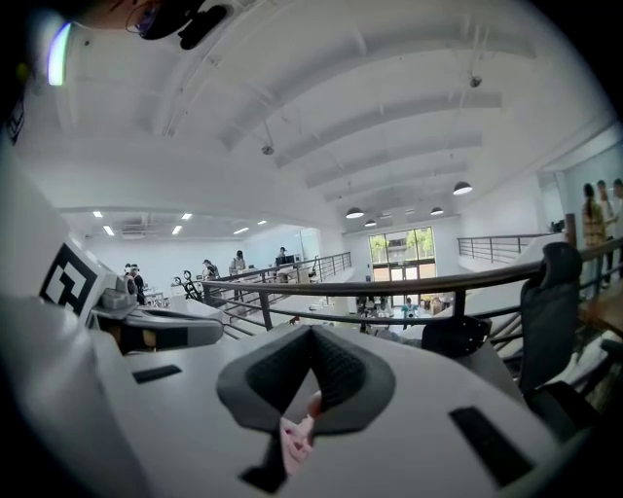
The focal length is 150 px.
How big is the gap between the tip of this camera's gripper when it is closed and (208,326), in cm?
10.7

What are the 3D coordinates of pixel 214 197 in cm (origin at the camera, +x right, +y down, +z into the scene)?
(-182.6, -93.3, 229.3)

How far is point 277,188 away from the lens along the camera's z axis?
11.557 feet

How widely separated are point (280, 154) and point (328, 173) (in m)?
1.652

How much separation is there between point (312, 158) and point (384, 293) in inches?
145.53

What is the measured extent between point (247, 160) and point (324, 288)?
3296mm

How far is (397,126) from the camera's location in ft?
7.741

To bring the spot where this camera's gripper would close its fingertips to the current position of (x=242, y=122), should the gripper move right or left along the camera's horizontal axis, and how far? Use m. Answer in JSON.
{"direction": "left", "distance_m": 1.186}

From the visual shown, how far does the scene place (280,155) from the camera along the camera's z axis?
10.036 ft

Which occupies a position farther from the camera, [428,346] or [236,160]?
[236,160]

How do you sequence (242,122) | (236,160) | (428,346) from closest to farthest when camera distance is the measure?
(428,346) < (242,122) < (236,160)

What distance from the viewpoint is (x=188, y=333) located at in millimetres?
102

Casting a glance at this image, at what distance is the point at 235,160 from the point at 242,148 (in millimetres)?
296

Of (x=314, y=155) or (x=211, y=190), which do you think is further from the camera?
(x=314, y=155)

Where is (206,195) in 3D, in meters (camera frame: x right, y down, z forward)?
(-1.919, -0.962, 2.177)

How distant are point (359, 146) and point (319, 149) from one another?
3.218ft

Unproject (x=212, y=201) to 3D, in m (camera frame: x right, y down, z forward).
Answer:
(-1.846, -0.855, 2.273)

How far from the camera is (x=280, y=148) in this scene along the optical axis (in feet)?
9.379

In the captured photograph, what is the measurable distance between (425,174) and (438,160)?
58.7 cm

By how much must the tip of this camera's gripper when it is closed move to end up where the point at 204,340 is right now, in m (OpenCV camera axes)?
(-0.108, 0.043, 0.010)

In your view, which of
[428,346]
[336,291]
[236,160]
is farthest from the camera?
[236,160]

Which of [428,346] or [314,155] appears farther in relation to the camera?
[314,155]

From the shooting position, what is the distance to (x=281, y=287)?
3.570 feet

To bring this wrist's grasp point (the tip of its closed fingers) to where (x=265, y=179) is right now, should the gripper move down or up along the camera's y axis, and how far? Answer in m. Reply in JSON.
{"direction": "up", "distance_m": 1.710}

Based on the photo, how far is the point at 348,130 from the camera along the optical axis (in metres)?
2.486

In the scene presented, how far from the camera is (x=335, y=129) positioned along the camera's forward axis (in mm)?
2554

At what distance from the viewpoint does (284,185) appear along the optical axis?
3.705 m
